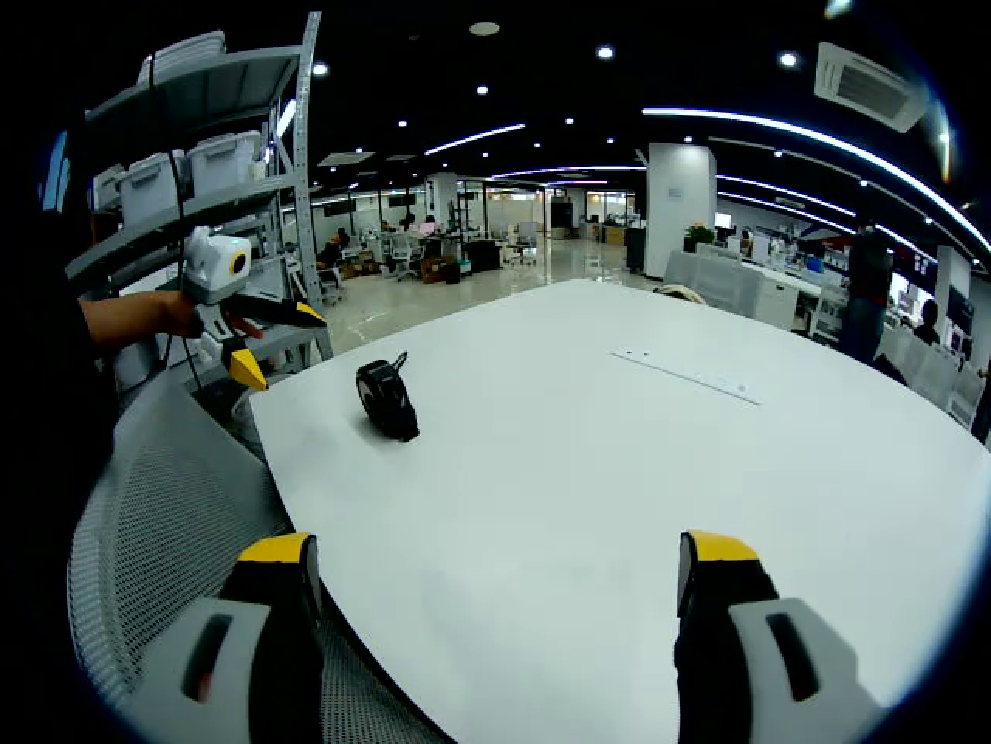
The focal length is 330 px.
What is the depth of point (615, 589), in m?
0.21
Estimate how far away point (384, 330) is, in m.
3.10
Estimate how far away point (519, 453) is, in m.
0.37
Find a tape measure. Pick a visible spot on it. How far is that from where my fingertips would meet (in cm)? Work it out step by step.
Where the fingertips would meet: at (510, 533), depth ~ 12.5 cm
Tape measure: at (389, 399), depth ~ 38.3 cm
Ahead = object depth - fingertip depth = 38.3 - 12.5 = 25.8 cm
Right of the fingertips ~ -14.0 cm
Down from the fingertips ~ -4.4 cm
Total distance = sqrt(ahead**2 + right**2 + down**2) = sqrt(25.8**2 + (-14.0)**2 + (-4.4)**2) = 29.7 cm
